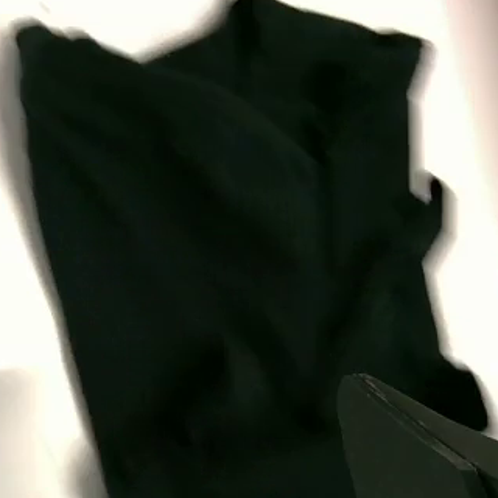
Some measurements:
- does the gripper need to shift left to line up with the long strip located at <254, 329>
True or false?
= False
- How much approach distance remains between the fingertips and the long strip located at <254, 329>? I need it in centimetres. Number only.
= 8.9
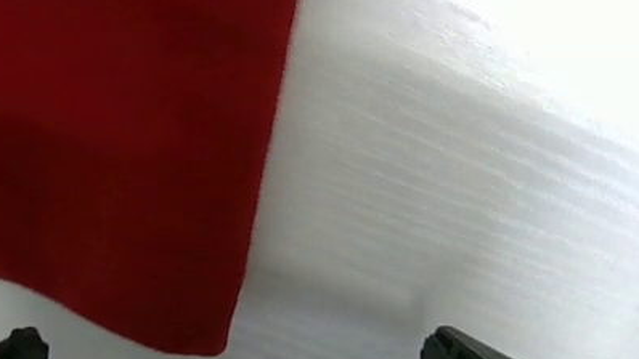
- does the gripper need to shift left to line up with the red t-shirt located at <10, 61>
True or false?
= True
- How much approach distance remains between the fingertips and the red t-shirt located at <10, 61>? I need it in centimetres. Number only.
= 4.1
